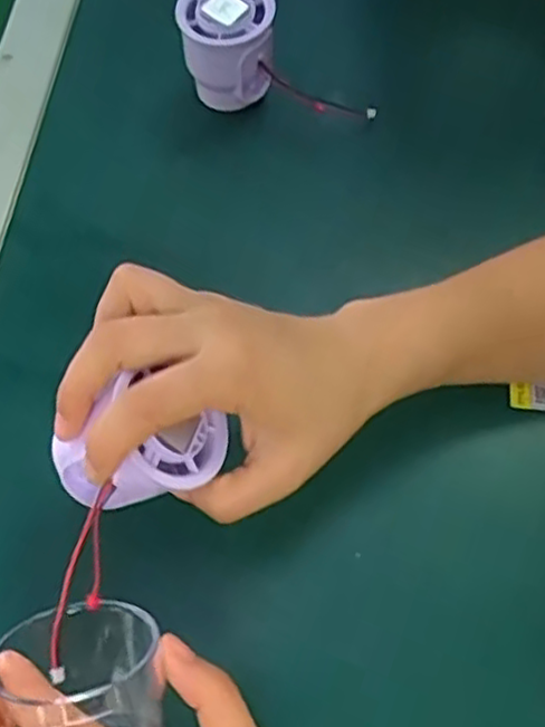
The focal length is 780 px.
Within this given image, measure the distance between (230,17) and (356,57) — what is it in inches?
8.78

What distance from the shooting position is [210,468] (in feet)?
0.967

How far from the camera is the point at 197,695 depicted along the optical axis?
10.38 inches

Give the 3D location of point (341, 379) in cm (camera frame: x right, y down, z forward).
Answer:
(2.6, 0.6, 30.9)

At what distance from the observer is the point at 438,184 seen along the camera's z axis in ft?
2.224

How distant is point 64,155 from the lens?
0.449 m

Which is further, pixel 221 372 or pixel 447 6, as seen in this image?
pixel 447 6

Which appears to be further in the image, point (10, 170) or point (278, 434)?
point (10, 170)

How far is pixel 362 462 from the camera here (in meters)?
0.375

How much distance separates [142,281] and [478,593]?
211 millimetres

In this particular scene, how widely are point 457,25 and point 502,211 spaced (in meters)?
0.169

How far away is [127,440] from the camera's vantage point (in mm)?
260

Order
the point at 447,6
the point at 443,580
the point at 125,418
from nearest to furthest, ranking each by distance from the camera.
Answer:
the point at 125,418
the point at 443,580
the point at 447,6

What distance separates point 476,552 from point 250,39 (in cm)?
28.7

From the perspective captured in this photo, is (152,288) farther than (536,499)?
No

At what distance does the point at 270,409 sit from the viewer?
28.6 cm

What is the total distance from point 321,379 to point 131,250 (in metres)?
0.174

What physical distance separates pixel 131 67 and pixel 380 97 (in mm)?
236

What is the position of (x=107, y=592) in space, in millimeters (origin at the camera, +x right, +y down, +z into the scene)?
(-70, 98, 328)

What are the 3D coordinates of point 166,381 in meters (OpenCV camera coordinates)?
(-0.036, 0.006, 0.264)

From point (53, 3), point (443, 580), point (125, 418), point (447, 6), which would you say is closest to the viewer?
point (125, 418)

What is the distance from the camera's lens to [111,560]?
0.331 meters

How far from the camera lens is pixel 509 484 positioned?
0.388 meters
